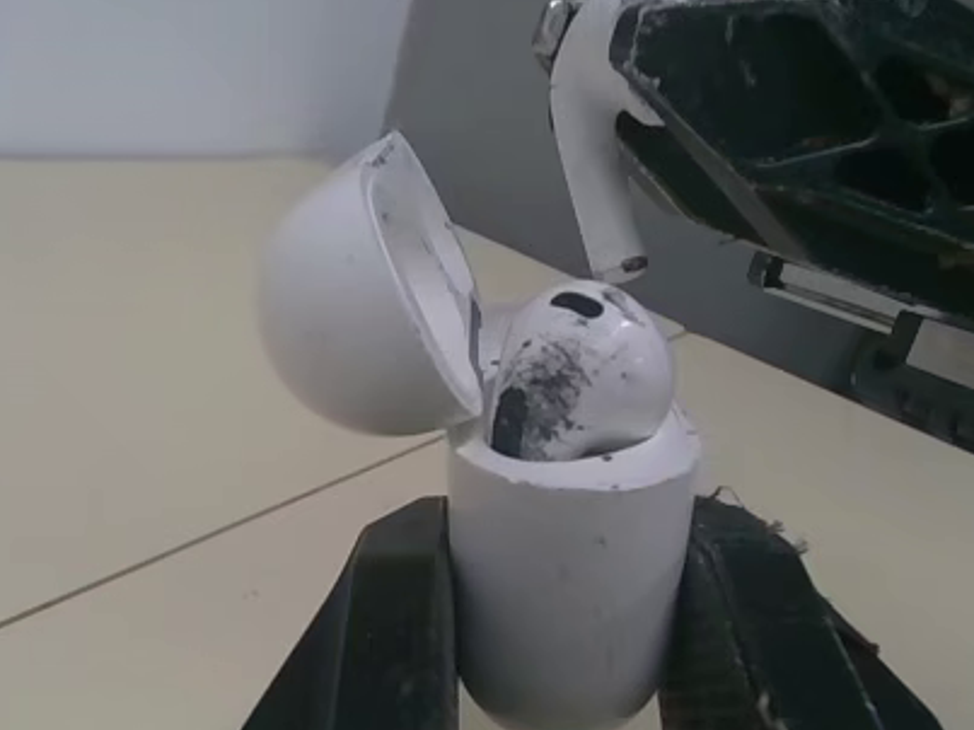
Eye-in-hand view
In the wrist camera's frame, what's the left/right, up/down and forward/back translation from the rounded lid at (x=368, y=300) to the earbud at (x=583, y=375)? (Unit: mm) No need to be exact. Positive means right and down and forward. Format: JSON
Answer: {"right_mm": 16, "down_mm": 5, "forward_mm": 3}
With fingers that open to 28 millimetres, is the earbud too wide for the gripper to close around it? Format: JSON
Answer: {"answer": false}
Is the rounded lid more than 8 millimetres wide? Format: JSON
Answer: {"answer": true}
